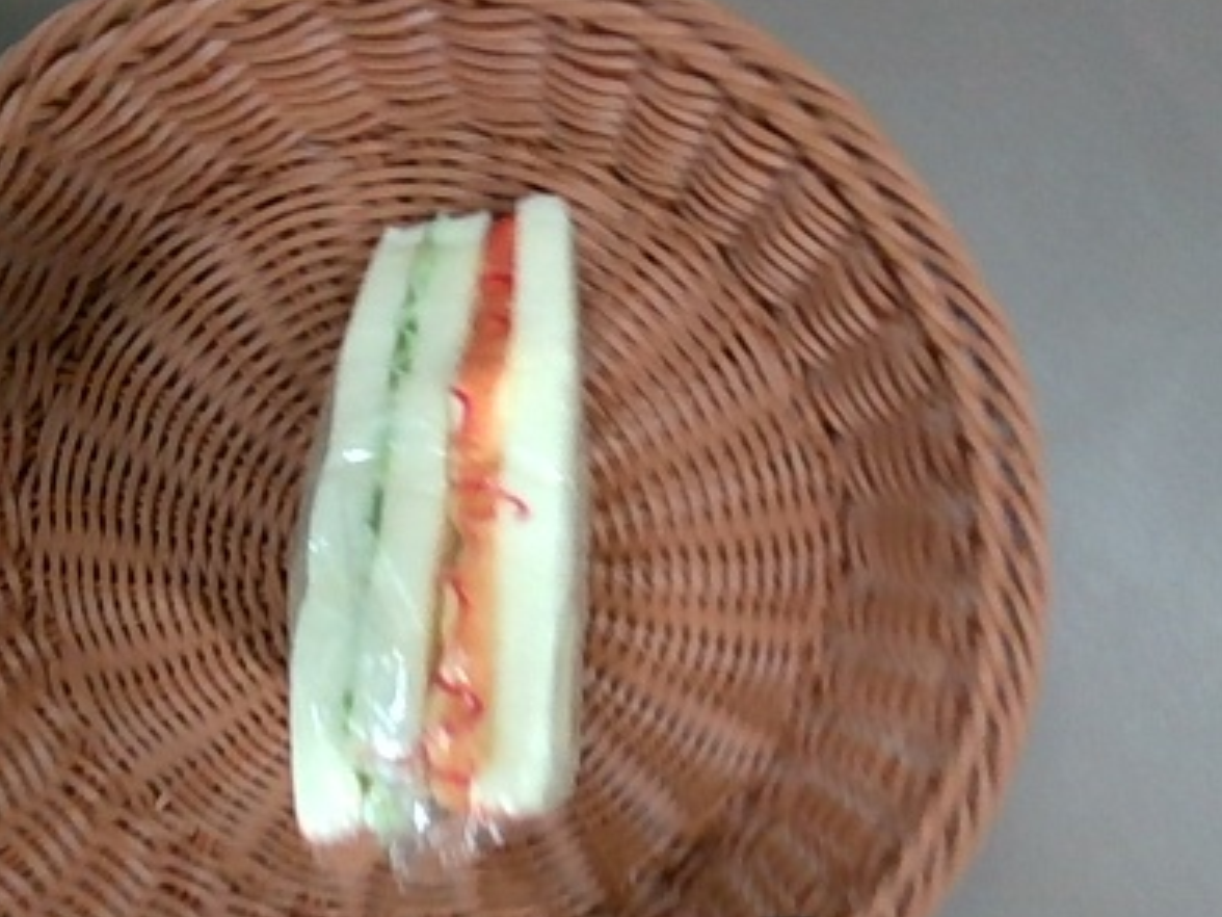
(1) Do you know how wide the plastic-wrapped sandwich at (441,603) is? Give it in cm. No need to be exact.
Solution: 5 centimeters
